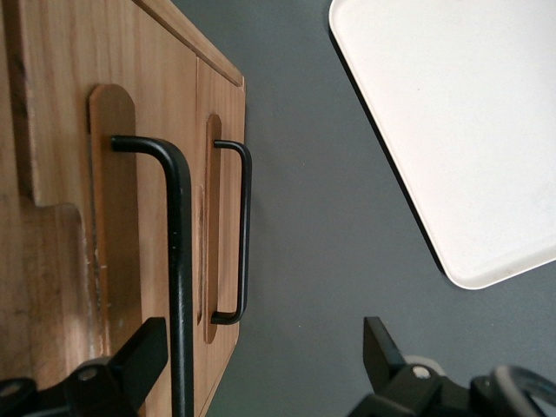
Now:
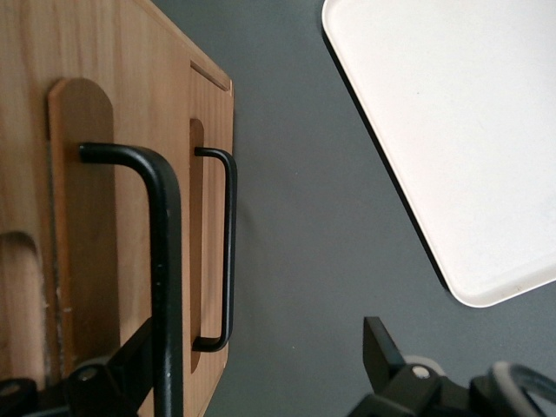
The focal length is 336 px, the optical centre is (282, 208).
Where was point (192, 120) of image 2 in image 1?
[211, 115]
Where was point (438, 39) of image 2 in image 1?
[438, 38]
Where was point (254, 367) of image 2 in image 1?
[263, 344]
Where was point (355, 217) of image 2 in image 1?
[358, 205]
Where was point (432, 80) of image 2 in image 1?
[431, 77]
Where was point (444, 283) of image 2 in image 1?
[440, 267]
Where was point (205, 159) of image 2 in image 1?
[222, 150]
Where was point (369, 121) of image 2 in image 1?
[372, 115]
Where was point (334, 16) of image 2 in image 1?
[341, 15]
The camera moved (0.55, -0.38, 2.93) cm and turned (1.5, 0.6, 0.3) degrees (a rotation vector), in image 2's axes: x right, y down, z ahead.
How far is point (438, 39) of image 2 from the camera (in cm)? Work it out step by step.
In image 1: (438, 38)
Lens distortion: small
Corrected for the turn = (438, 38) rotated by (-1.5, -0.6, -0.3) degrees = (431, 49)
Disparity in y = 49 − 39 = 10 px
Pixels from centre = 49 − 208 = -159 px
Depth = (focal length × move down − pixels from centre × move ahead) / disparity = (336 × (-0.38) − (-159) × 2.93) / 10 = (-127.68 − (-465.87)) / 10 = 338.19 / 10 = 33.8 cm
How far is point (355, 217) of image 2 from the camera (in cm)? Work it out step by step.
In image 1: (358, 205)
Lens distortion: small
Corrected for the turn = (358, 205) rotated by (-1.5, -0.6, -0.3) degrees = (354, 213)
Disparity in y = 213 − 217 = -4 px, too small to triangulate
Depth ≈ 38.6 cm
